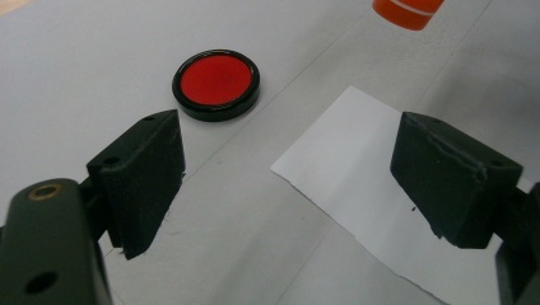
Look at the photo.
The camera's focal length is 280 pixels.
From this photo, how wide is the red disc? 55 mm.
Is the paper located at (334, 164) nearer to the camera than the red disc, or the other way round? The paper.
